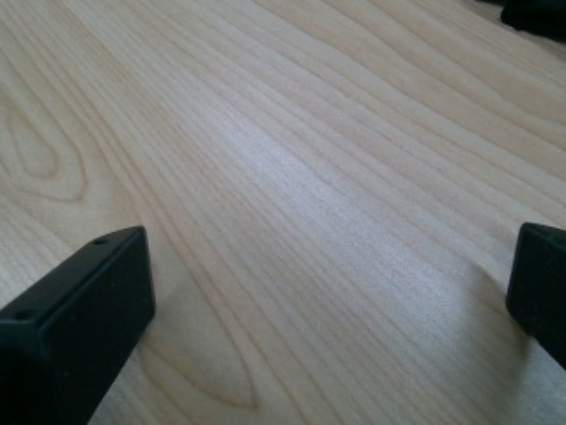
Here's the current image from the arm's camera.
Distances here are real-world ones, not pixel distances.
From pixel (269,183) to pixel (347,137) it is 3.0 cm.
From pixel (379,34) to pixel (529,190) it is 7.9 cm.
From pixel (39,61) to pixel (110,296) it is 11.7 cm.
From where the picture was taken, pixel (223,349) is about 9.5 cm away.
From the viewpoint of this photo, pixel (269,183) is 11.6 cm away.
